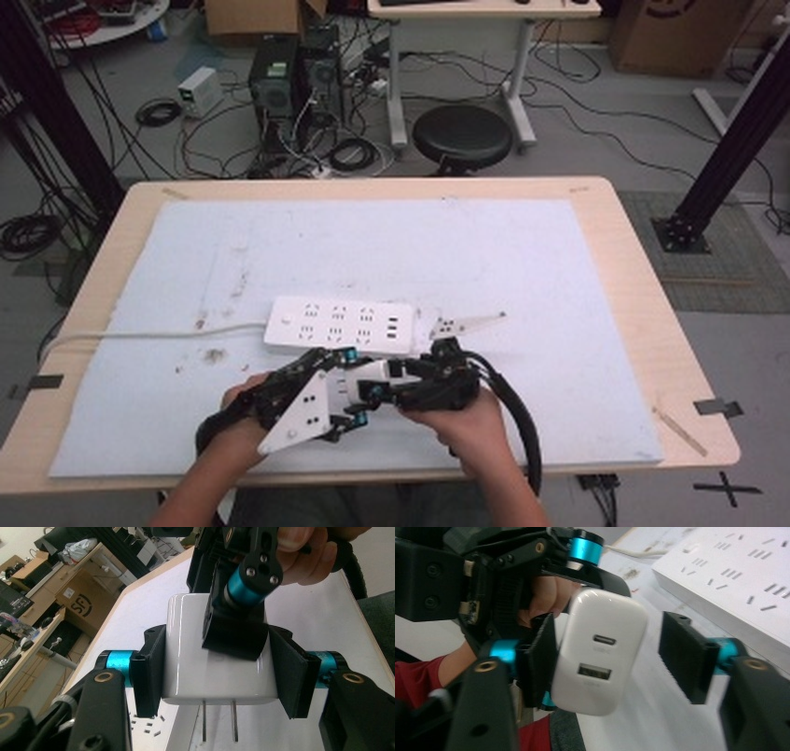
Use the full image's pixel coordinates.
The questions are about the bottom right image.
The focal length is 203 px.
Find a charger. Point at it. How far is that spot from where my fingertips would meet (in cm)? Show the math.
Where the fingertips would meet: at (608, 650), depth: about 11.2 cm
Charger: at (600, 653), depth: about 7.2 cm
Ahead = object depth - fingertip depth = 7.2 - 11.2 = -4.0 cm
Right of the fingertips: about -0.6 cm
Down from the fingertips: about -0.1 cm
Straight-line distance = sqrt(ahead^2 + right^2 + down^2) = sqrt((-4.0)^2 + (-0.6)^2 + (-0.1)^2) = 4.0 cm
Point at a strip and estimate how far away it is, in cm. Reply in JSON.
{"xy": [739, 578], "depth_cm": 16.1}
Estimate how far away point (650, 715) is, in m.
0.165
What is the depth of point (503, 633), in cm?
13.3
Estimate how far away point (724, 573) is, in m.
0.175
